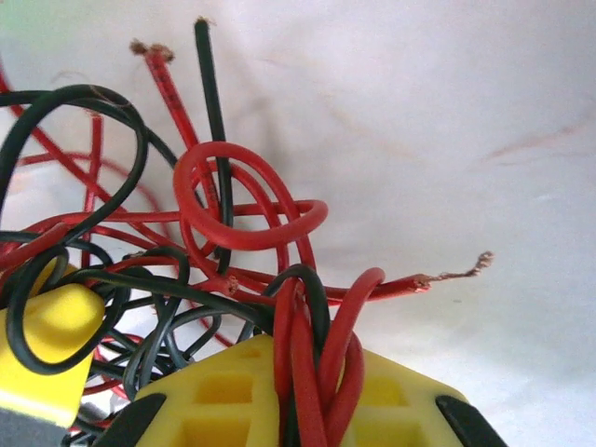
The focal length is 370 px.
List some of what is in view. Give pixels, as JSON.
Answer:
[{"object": "cables", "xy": [234, 224]}]

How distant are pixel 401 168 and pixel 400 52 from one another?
2.5 centimetres

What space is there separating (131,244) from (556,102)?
16.2 cm

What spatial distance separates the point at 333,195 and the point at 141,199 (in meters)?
0.102

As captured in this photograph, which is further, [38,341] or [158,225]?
[158,225]

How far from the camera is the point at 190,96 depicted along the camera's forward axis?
12.3 cm

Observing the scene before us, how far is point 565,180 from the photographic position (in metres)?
0.068

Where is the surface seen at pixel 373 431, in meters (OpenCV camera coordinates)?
(0.013, 0.034, 0.059)

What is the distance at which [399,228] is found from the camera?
0.304ft

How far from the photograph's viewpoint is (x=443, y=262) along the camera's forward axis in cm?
8.9

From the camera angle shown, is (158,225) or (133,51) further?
(158,225)

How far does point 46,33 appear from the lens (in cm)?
16.7

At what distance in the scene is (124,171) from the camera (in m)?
0.164

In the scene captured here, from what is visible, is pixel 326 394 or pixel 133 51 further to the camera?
pixel 133 51

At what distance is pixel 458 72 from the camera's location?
0.238 ft

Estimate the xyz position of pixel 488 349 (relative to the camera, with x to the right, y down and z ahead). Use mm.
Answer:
(47, 31, 90)

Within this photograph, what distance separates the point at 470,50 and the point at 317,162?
0.045 meters

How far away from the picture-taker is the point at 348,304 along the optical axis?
0.071m
